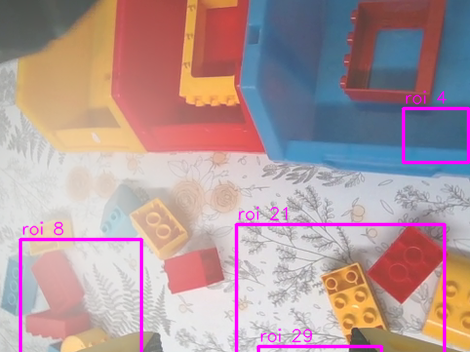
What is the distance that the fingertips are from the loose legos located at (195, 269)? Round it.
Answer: 24 cm
